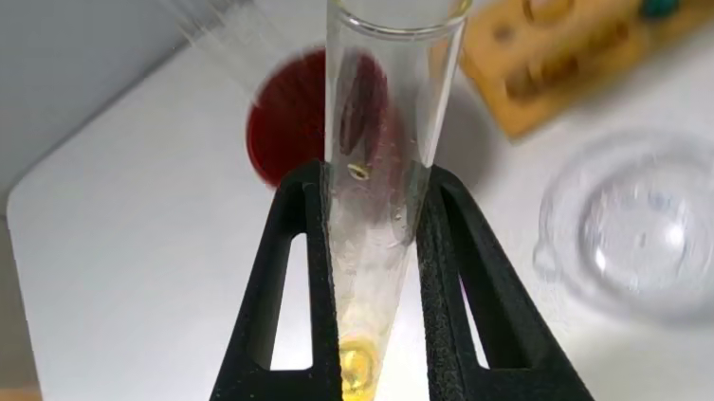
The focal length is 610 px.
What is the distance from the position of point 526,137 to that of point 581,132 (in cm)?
3.0

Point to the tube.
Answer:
[383,103]

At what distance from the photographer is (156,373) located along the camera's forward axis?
1.409 ft

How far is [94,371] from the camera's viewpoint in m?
0.453

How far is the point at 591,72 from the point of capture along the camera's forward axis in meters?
0.345

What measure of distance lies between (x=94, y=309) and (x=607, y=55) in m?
0.402

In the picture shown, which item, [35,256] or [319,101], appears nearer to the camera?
[319,101]

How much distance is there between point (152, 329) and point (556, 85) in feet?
1.051

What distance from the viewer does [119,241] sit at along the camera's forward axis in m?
0.476

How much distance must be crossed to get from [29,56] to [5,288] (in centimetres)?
37.2

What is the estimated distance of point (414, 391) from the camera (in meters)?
0.354

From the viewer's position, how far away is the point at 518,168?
36.4 centimetres

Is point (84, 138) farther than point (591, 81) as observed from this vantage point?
Yes

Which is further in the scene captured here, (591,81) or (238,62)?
(238,62)

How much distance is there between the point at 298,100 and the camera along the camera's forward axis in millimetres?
341

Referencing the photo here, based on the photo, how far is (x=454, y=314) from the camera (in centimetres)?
9.3

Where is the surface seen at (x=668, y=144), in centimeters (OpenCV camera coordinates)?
(16.4, -3.0, 33.4)

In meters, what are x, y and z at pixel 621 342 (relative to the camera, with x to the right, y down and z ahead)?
(0.134, 0.072, 0.319)
